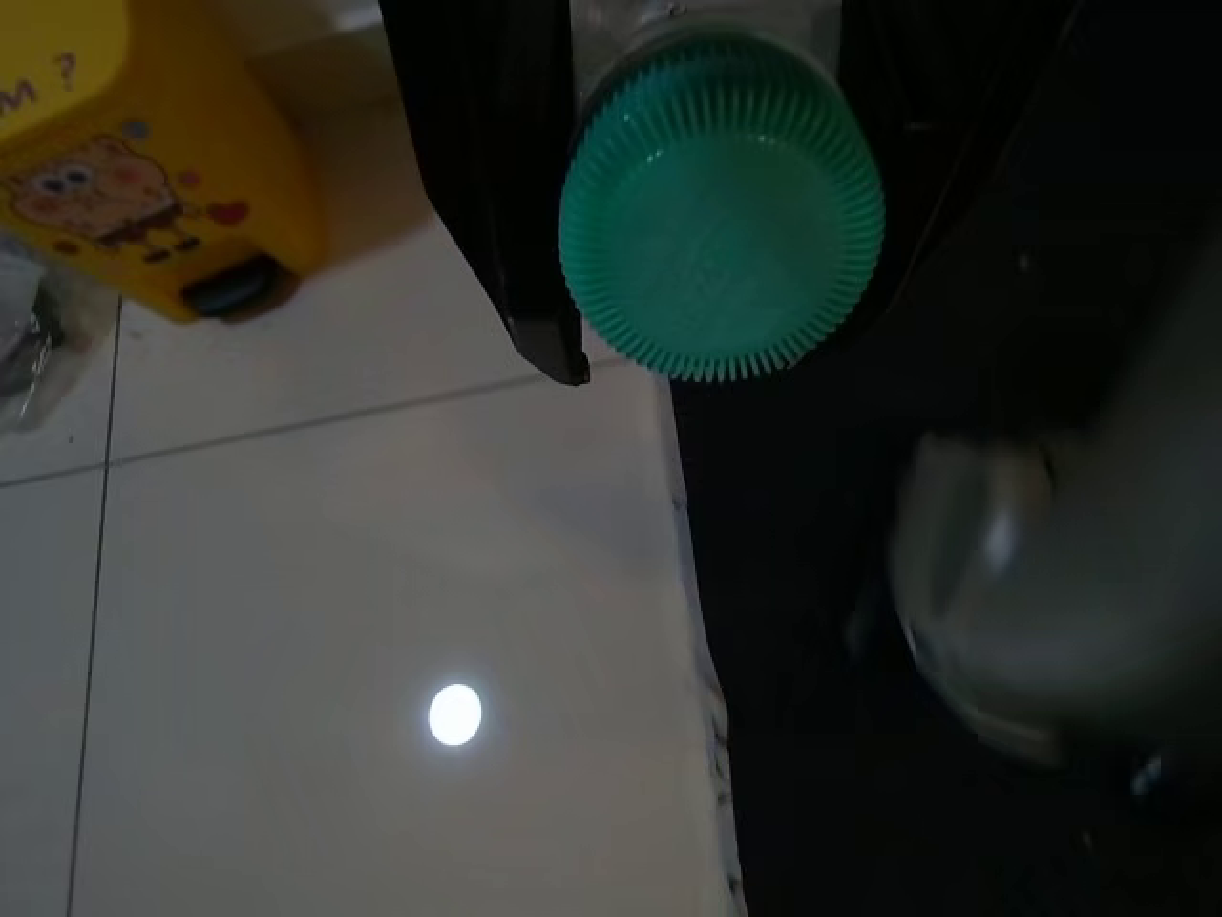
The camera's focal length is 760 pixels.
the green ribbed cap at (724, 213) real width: 3.0 centimeters
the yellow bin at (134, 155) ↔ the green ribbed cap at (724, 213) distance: 55.0 centimeters
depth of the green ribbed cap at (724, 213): 6.6 centimeters
